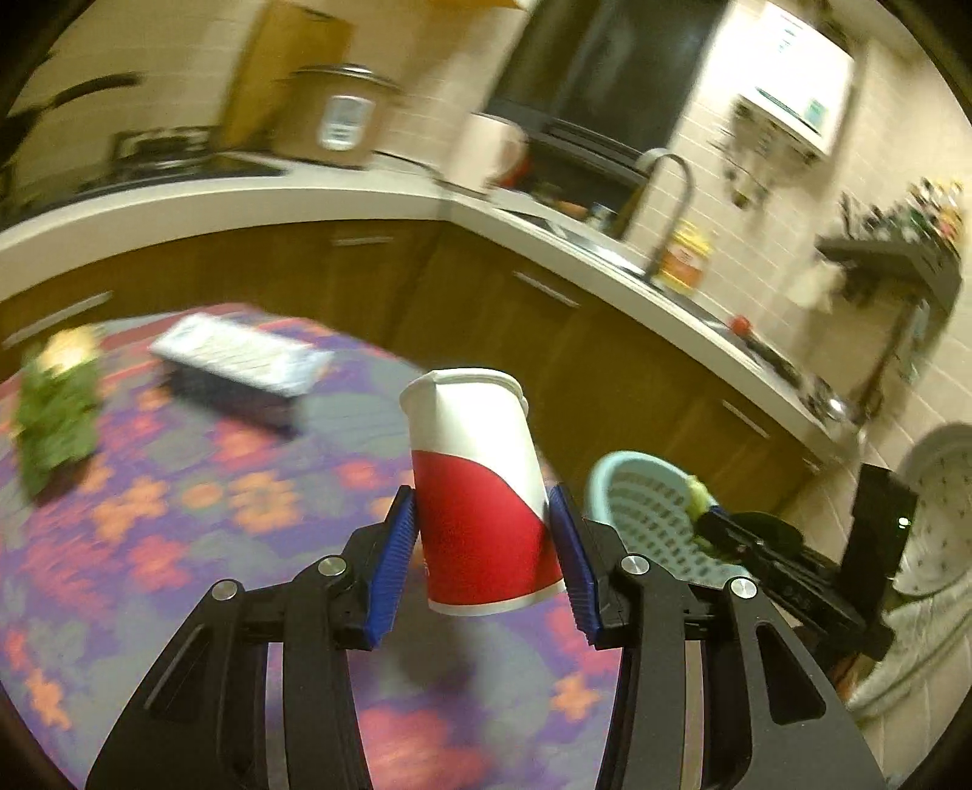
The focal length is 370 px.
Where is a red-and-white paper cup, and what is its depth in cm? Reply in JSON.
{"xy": [480, 493], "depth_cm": 10.4}
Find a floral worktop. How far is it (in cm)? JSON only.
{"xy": [183, 517], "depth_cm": 15.3}
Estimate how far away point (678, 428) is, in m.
0.716
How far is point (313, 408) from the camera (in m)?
0.258
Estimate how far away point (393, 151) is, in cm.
104.4
